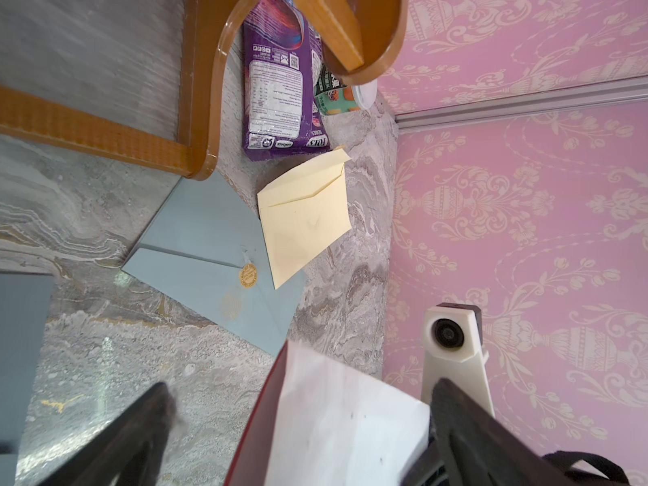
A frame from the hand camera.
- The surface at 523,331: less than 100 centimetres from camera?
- yes
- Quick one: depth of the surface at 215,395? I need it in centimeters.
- That's 26.5 centimetres.
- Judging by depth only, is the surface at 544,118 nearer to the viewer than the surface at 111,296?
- no
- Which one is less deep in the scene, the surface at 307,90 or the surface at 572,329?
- That's the surface at 307,90.
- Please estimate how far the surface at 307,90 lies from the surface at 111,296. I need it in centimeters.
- My estimate is 25.6 centimetres.
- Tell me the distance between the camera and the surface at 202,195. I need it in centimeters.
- The depth is 23.5 centimetres.
